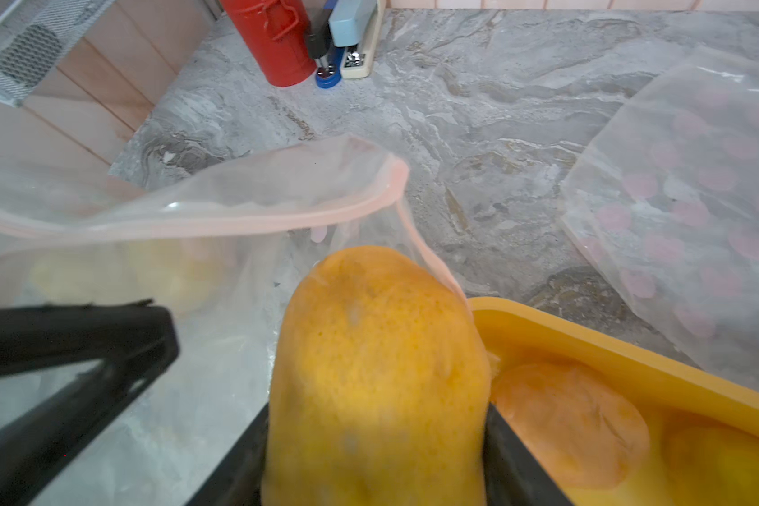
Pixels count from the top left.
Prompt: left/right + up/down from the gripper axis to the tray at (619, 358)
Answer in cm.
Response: right: 13.3 centimetres and down: 3.9 centimetres

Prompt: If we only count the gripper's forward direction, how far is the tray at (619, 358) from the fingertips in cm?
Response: 6.2 centimetres

